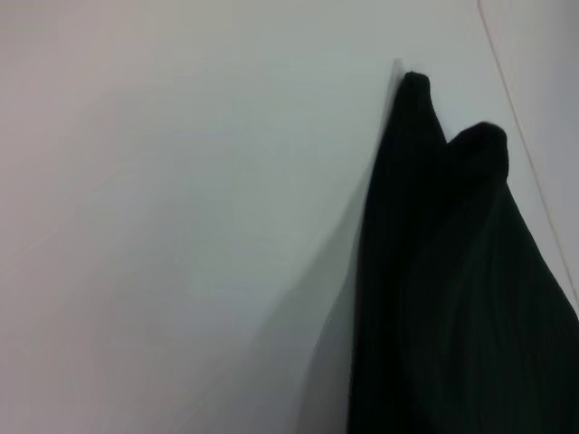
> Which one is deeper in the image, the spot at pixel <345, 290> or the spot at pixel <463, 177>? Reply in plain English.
The spot at pixel <463, 177> is the more distant one.
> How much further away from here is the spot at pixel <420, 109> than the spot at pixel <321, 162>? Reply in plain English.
Looks like 71 mm.
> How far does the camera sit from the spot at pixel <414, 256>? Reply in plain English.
The spot at pixel <414, 256> sits about 261 mm away.
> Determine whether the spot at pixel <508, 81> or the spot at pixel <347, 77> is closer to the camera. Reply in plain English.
It looks like the spot at pixel <347, 77> is nearer.
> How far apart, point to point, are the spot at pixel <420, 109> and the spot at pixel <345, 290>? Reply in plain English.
Around 114 mm.
